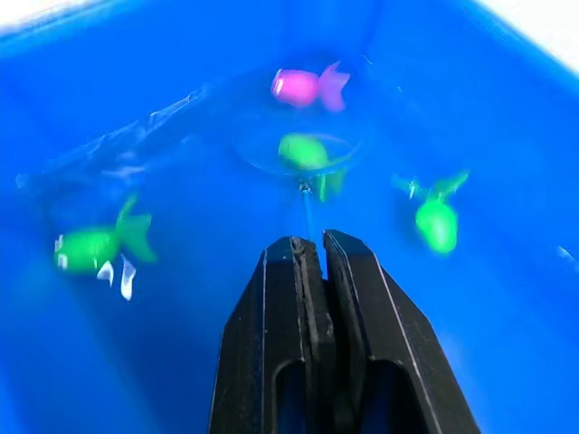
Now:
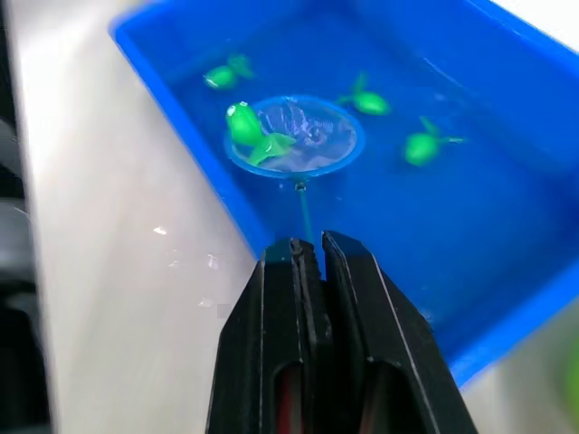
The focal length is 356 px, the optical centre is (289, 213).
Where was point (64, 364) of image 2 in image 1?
out of view
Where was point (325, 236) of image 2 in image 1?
on the gripper
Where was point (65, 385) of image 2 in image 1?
out of view
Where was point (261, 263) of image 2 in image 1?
on the gripper
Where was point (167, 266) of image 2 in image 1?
out of view
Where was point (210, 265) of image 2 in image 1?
out of view
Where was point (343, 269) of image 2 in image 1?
on the gripper
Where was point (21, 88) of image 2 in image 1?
out of view
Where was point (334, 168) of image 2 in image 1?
moved
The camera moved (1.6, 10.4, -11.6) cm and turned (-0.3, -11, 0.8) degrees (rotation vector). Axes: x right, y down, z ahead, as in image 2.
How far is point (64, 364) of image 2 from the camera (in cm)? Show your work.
Same point in image 1: out of view, so can't triangulate
Depth by eye ≈ 22.1 cm
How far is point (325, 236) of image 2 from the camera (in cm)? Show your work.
Same point in image 1: it moves with the camera, so can't triangulate
Depth by eye ≈ 8.7 cm
